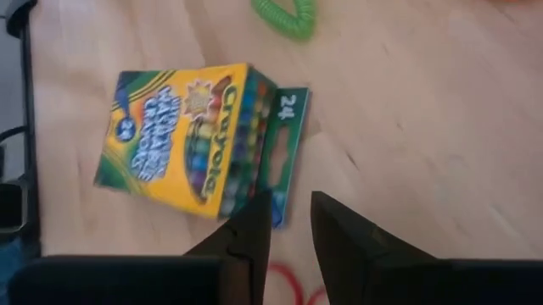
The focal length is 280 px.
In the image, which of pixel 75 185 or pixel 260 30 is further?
pixel 75 185

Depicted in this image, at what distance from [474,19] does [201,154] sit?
5.10 inches

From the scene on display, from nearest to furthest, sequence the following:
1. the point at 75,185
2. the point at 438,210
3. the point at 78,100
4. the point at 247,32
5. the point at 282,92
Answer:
the point at 438,210, the point at 282,92, the point at 247,32, the point at 75,185, the point at 78,100

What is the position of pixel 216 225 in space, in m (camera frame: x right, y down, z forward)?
(-0.029, 0.039, 0.149)

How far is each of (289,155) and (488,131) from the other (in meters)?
0.080

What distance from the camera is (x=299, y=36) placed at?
14.8 centimetres

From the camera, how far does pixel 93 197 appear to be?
20.4 centimetres

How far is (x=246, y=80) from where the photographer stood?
12.5 centimetres

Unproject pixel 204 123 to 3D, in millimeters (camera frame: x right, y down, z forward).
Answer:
(-31, -15, 133)

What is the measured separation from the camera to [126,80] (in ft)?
0.545

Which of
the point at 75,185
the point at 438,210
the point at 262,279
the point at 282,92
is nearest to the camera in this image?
the point at 262,279

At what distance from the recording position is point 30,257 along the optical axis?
0.724 ft

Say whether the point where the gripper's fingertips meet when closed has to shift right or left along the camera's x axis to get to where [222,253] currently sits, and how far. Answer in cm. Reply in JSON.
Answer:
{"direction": "left", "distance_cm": 2.1}

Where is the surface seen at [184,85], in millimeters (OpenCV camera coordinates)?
(-45, -37, 145)

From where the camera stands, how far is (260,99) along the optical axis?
0.132 m

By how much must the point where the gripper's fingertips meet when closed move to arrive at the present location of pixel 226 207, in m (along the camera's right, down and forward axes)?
(-0.029, 0.005, 0.012)

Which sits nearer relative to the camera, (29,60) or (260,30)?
(260,30)

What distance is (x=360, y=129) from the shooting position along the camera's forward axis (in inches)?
4.88

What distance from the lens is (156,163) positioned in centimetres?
14.3

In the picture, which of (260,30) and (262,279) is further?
(260,30)

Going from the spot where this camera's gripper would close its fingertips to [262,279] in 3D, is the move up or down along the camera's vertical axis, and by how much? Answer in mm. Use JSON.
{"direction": "down", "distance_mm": 19}

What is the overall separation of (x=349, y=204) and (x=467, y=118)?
5.7cm

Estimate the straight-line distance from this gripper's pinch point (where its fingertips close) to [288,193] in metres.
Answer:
0.024

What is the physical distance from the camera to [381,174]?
11.6cm

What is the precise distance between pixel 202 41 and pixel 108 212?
13.6cm

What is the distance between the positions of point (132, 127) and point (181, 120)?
0.039 meters

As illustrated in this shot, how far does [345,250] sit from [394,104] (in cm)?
7.6
